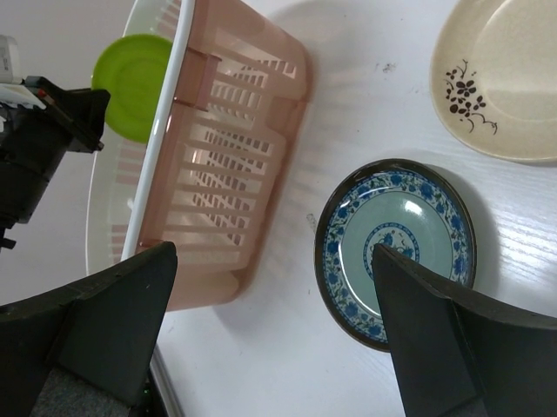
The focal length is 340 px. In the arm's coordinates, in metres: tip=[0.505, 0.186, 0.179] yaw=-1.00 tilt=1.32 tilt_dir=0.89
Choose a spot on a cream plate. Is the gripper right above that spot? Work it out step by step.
Cream plate: pixel (493, 65)
Where the gripper would land: (449, 272)
Gap right in the image ≈ 0.055 m
Gap up in the image ≈ 0.136 m
Image right, in the arm's axes = (cos(yaw), sin(yaw)) = (cos(-1.00), sin(-1.00)) = (0.540, -0.841)
Image up, in the arm's axes = (-sin(yaw), cos(yaw)) = (0.841, 0.540)
Move = gap right × image right + gap up × image up = 0.055 × (0.540, -0.841) + 0.136 × (0.841, 0.540) = (0.144, 0.027) m
Target = tip + move = (0.505, 0.186) + (0.144, 0.027) = (0.649, 0.213) m
Distance to move = √(0.144² + 0.027²) = 0.147 m
Lined up (within 0.02 m)? 0.147 ≥ 0.02, so no
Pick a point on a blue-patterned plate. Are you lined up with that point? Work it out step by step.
Blue-patterned plate: pixel (397, 204)
Where the gripper would land: (449, 272)
Gap right in the image ≈ -0.034 m
Gap up in the image ≈ 0.058 m
Image right, in the arm's axes = (cos(yaw), sin(yaw)) = (cos(-1.00), sin(-1.00)) = (0.540, -0.841)
Image up, in the arm's axes = (-sin(yaw), cos(yaw)) = (0.841, 0.540)
Move = gap right × image right + gap up × image up = -0.034 × (0.540, -0.841) + 0.058 × (0.841, 0.540) = (0.030, 0.060) m
Target = tip + move = (0.505, 0.186) + (0.030, 0.060) = (0.535, 0.246) m
Distance to move = √(0.030² + 0.060²) = 0.067 m
Lined up (within 0.02 m)? 0.067 ≥ 0.02, so no
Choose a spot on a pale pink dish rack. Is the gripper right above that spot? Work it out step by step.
Pale pink dish rack: pixel (221, 148)
Where the gripper would land: (449, 272)
Gap right in the image ≈ -0.162 m
Gap up in the image ≈ 0.128 m
Image right, in the arm's axes = (cos(yaw), sin(yaw)) = (cos(-1.00), sin(-1.00)) = (0.540, -0.841)
Image up, in the arm's axes = (-sin(yaw), cos(yaw)) = (0.841, 0.540)
Move = gap right × image right + gap up × image up = -0.162 × (0.540, -0.841) + 0.128 × (0.841, 0.540) = (0.020, 0.205) m
Target = tip + move = (0.505, 0.186) + (0.020, 0.205) = (0.525, 0.391) m
Distance to move = √(0.020² + 0.205²) = 0.206 m
Lined up (within 0.02 m)? 0.206 ≥ 0.02, so no
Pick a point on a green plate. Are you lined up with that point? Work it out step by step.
Green plate: pixel (130, 69)
Where the gripper would land: (449, 272)
Gap right in the image ≈ -0.323 m
Gap up in the image ≈ 0.292 m
Image right, in the arm's axes = (cos(yaw), sin(yaw)) = (cos(-1.00), sin(-1.00)) = (0.540, -0.841)
Image up, in the arm's axes = (-sin(yaw), cos(yaw)) = (0.841, 0.540)
Move = gap right × image right + gap up × image up = -0.323 × (0.540, -0.841) + 0.292 × (0.841, 0.540) = (0.071, 0.429) m
Target = tip + move = (0.505, 0.186) + (0.071, 0.429) = (0.576, 0.615) m
Distance to move = √(0.071² + 0.429²) = 0.435 m
Lined up (within 0.02 m)? 0.435 ≥ 0.02, so no
